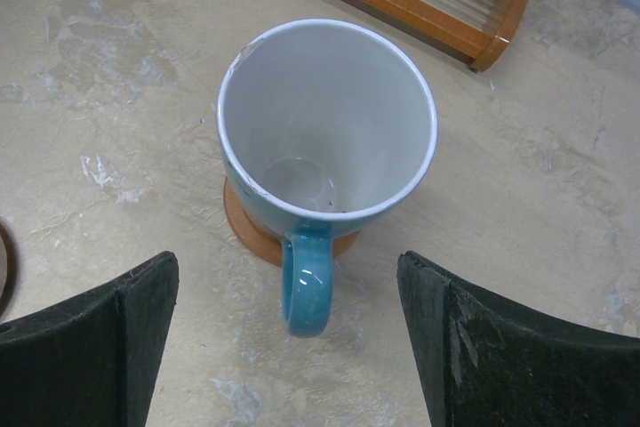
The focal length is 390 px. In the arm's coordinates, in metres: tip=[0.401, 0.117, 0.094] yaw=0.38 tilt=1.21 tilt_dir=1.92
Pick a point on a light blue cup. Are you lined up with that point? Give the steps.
Light blue cup: pixel (327, 110)
Spot straight below the gripper: (287, 259)
Gap right in the image ≈ 0.020 m
Gap up in the image ≈ 0.078 m
Image right, in the arm's axes = (cos(yaw), sin(yaw)) = (cos(0.38), sin(0.38)) = (0.929, 0.371)
Image up, in the arm's axes = (-sin(yaw), cos(yaw)) = (-0.371, 0.929)
Move = gap right × image right + gap up × image up = 0.020 × (0.929, 0.371) + 0.078 × (-0.371, 0.929) = (-0.010, 0.080) m
Target = tip + move = (0.401, 0.117) + (-0.010, 0.080) = (0.391, 0.197) m
Length of the move = √((-0.010)² + 0.080²) = 0.081 m
Lined up (within 0.02 m)? 0.081 ≥ 0.02, so no
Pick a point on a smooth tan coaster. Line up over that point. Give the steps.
Smooth tan coaster: pixel (261, 244)
Spot straight below the gripper: (287, 259)
Gap right in the image ≈ -0.009 m
Gap up in the image ≈ 0.025 m
Image right, in the arm's axes = (cos(yaw), sin(yaw)) = (cos(0.38), sin(0.38)) = (0.929, 0.371)
Image up, in the arm's axes = (-sin(yaw), cos(yaw)) = (-0.371, 0.929)
Move = gap right × image right + gap up × image up = -0.009 × (0.929, 0.371) + 0.025 × (-0.371, 0.929) = (-0.018, 0.020) m
Target = tip + move = (0.401, 0.117) + (-0.018, 0.020) = (0.383, 0.137) m
Length of the move = √((-0.018)² + 0.020²) = 0.027 m
Lined up to begin with (within 0.02 m)? 0.027 ≥ 0.02, so no
